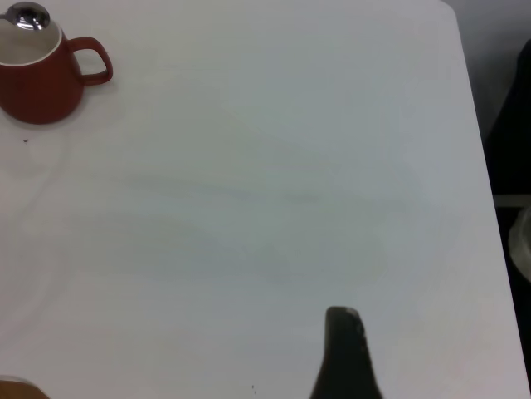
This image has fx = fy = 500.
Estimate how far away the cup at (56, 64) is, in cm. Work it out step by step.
Actual size ≈ 10.2 cm
Edges: (56, 22), (56, 121)
Size in the image = 121 - 22 = 99 px
Depth = focal length * actual size / size in the image = 500 * 10.2 / 99 = 51.5 cm
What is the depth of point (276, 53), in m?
0.638
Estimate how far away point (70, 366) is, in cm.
43.6
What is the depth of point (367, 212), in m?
0.530
